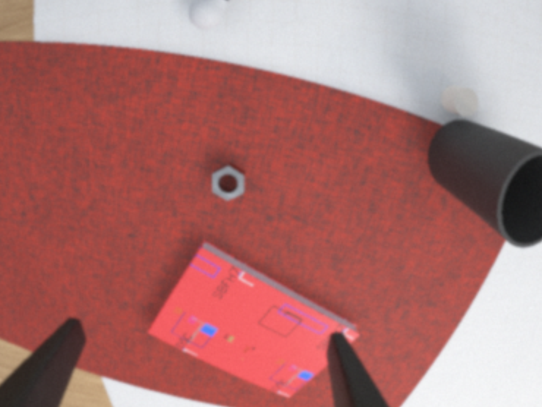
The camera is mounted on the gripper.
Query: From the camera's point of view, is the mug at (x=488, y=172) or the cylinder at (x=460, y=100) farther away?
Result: The cylinder
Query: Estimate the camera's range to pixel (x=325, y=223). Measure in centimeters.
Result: 31.0 centimeters
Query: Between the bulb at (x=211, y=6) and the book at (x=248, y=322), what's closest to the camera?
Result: The bulb
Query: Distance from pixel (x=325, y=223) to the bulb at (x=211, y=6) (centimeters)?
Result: 20.2 centimeters
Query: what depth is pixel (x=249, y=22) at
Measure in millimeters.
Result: 251 millimeters
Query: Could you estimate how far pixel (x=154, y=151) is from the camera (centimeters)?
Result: 28.6 centimeters
